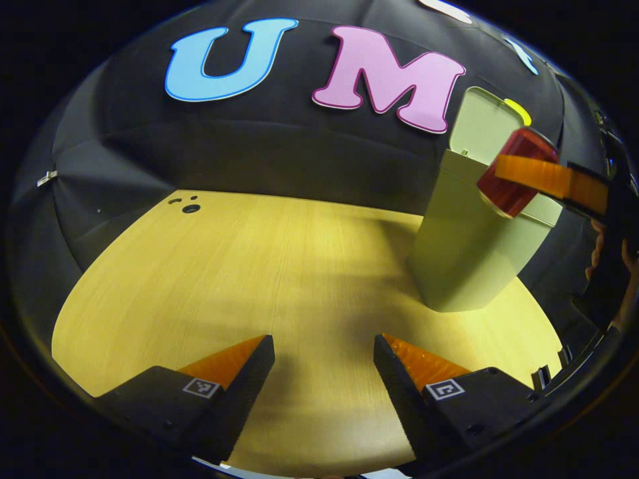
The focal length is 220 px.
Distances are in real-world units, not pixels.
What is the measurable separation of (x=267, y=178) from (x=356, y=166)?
255 mm

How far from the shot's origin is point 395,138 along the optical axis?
1.550ft

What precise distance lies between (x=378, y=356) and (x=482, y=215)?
26.0 centimetres

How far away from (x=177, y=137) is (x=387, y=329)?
0.730 m

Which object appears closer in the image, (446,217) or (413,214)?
(446,217)

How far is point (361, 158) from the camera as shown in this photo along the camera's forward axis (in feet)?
1.734

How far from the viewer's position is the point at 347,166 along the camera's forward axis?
55.2 cm

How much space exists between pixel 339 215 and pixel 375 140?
0.882 ft

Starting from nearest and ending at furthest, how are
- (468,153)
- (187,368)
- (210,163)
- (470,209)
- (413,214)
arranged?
(187,368) < (470,209) < (468,153) < (210,163) < (413,214)

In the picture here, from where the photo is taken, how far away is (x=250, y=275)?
0.369 m

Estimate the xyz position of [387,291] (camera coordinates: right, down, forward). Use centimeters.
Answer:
(13.1, 11.3, 38.6)

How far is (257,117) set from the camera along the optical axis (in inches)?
17.15

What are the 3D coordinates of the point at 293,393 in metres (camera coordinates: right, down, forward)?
(-0.032, 0.214, 0.195)

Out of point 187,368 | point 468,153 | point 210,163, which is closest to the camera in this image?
point 187,368

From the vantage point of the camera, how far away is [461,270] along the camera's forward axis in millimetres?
291

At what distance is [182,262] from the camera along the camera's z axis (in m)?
0.358

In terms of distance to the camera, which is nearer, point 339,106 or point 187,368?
point 187,368

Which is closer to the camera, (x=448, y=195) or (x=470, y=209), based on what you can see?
(x=470, y=209)

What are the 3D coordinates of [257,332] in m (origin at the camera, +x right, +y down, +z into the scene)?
(-0.089, 0.150, 0.270)

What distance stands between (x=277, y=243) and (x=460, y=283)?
0.379 metres

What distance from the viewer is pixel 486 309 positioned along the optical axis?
1.179 feet

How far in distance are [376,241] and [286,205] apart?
29.2 centimetres

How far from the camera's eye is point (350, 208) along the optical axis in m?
0.682
